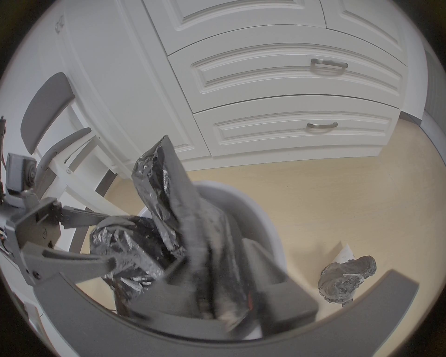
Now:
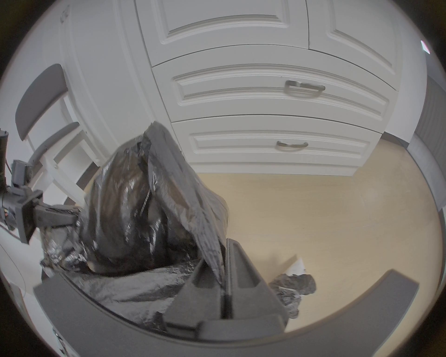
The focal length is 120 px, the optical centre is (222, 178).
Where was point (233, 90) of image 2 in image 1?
[259, 72]
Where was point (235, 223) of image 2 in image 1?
[273, 215]
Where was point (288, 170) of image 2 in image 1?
[318, 155]
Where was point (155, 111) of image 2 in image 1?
[175, 103]
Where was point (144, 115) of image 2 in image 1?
[162, 109]
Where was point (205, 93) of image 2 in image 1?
[229, 77]
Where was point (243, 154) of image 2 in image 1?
[272, 141]
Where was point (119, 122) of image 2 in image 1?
[134, 122]
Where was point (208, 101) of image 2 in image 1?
[233, 85]
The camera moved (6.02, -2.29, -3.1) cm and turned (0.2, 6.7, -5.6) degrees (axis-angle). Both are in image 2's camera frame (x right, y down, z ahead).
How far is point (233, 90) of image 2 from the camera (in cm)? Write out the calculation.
In image 1: (259, 72)
Lens distortion: too large to triangulate
Estimated depth ≈ 26.9 cm
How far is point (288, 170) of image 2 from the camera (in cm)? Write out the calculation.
In image 1: (318, 155)
Lens distortion: too large to triangulate
Estimated depth ≈ 46.7 cm
